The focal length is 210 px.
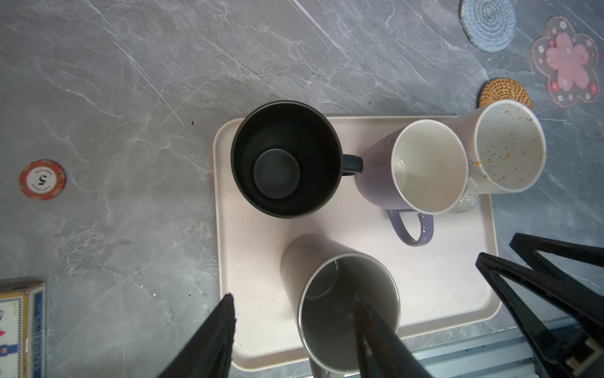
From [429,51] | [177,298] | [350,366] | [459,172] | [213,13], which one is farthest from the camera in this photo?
[429,51]

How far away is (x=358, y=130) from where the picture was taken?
0.951 ft

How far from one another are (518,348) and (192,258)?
0.478 metres

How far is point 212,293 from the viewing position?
0.809 ft

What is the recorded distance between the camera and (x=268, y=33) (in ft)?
0.926

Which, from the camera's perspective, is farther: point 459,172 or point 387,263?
point 387,263

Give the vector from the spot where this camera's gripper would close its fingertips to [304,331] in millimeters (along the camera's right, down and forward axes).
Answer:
(8, 49, 60)

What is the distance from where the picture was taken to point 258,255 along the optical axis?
0.256 m

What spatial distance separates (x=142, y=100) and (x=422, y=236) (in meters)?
0.343

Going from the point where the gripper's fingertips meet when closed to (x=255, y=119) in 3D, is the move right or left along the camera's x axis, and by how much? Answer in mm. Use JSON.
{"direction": "left", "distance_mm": 31}

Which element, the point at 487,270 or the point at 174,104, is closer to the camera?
the point at 487,270

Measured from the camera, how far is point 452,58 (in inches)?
13.04

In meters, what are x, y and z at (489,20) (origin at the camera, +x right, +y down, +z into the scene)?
(0.315, -0.248, 0.341)

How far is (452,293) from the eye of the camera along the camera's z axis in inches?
11.69

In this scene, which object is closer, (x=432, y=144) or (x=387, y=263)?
(x=432, y=144)

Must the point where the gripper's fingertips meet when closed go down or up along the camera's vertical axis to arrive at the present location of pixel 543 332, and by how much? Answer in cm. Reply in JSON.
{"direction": "down", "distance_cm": 4.2}

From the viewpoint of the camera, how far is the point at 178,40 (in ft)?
0.857

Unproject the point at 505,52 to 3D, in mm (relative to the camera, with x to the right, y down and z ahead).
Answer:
(350, -205, 350)

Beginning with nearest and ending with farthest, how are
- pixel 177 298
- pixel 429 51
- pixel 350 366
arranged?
pixel 350 366 < pixel 177 298 < pixel 429 51

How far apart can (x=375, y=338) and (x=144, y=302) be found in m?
0.264

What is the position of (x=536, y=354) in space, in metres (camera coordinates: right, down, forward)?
(0.161, 0.104, 0.140)

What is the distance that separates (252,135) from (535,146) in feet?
0.987

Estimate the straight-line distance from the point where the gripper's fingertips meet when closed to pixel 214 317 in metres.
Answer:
0.033

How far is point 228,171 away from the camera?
0.255 metres

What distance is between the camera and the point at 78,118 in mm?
237

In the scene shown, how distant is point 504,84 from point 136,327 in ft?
1.966

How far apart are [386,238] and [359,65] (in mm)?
229
